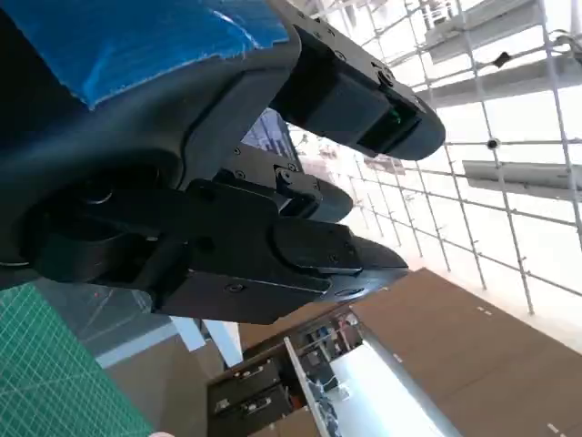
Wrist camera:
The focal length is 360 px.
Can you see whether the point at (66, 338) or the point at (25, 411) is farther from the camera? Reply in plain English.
The point at (66, 338), I'd say.
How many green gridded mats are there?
One
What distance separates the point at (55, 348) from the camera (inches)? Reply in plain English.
14.3 inches from the camera.
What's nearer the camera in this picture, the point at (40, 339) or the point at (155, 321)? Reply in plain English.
The point at (40, 339).
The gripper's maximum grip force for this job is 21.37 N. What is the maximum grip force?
21.37 N
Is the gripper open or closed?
Open
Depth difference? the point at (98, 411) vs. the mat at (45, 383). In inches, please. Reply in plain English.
2.3 inches, approximately.
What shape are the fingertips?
Rounded and tapered
